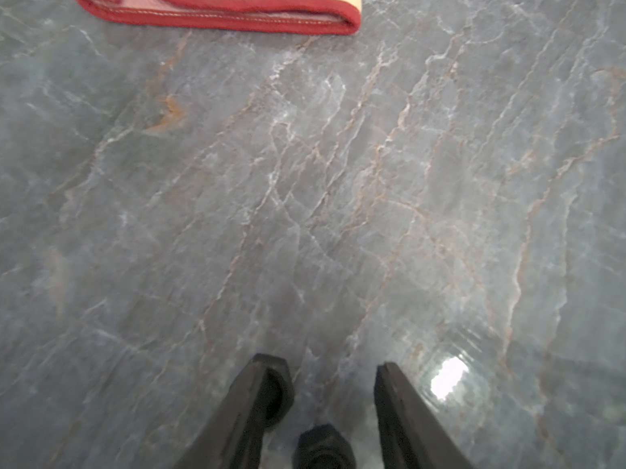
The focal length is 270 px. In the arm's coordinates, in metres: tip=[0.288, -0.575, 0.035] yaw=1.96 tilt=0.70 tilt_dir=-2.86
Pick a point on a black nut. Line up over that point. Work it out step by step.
Black nut: at (323, 451)
Where the gripper would land: (313, 366)
Gap right in the image ≈ 0.002 m
Gap up in the image ≈ -0.024 m
Image right, in the arm's axes = (cos(yaw), sin(yaw)) = (cos(1.96), sin(1.96)) = (-0.379, 0.925)
Image up, in the arm's axes = (-sin(yaw), cos(yaw)) = (-0.925, -0.379)
Move = gap right × image right + gap up × image up = 0.002 × (-0.379, 0.925) + (-0.024) × (-0.925, -0.379) = (0.021, 0.011) m
Goal = tip + move = (0.288, -0.575) + (0.021, 0.011) = (0.309, -0.564) m
Distance to move = √(0.021² + 0.011²) = 0.024 m
Already lined up (within 0.02 m)? 0.024 ≥ 0.02, so no
